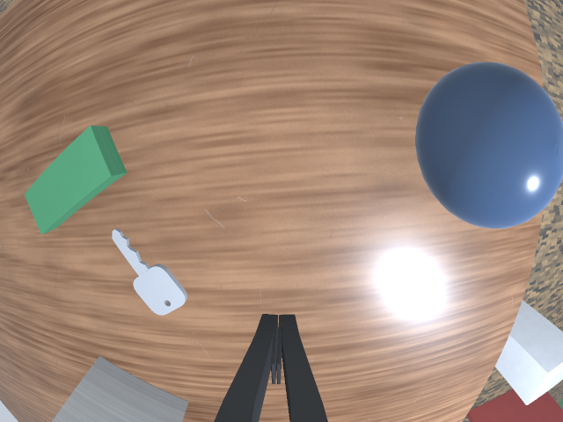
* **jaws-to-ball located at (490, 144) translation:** 2.5 in to the right, then 3.8 in up, then 1.7 in back
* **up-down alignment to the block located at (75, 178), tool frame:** 3.2 in up
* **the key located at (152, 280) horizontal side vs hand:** left
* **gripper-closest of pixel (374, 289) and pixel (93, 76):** pixel (374, 289)
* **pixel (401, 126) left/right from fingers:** 2.3 in to the right
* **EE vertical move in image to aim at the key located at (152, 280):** up
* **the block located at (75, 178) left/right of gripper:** left
